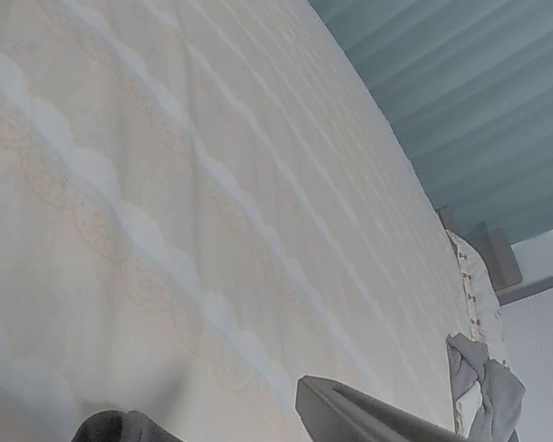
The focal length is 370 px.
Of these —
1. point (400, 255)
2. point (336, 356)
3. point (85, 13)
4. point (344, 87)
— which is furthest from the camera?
point (344, 87)

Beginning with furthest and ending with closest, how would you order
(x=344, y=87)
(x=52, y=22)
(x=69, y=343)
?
(x=344, y=87), (x=52, y=22), (x=69, y=343)

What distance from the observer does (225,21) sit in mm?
332

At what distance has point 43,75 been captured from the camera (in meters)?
0.12

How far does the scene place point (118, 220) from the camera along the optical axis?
0.13m

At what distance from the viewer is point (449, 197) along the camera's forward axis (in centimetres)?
175.4

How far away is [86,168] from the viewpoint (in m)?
0.13

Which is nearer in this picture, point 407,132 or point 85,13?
point 85,13

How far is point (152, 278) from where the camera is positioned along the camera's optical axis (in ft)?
0.46

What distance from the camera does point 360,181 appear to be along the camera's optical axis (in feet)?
1.67

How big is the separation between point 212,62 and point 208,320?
0.640 feet

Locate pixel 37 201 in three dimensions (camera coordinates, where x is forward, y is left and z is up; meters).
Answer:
(0.105, 0.078, 0.007)

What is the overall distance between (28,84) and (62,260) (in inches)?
2.89

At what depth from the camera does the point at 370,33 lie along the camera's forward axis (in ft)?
4.36

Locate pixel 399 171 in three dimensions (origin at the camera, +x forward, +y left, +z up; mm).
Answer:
(909, -294, 113)

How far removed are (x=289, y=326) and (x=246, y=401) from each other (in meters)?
0.06

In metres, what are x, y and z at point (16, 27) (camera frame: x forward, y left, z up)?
(0.118, 0.104, 0.086)

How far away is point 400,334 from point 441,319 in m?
0.36

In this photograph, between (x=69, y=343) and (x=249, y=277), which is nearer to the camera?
(x=69, y=343)

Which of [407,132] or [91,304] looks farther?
[407,132]

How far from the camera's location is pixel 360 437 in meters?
0.08

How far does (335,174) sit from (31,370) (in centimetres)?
36.8
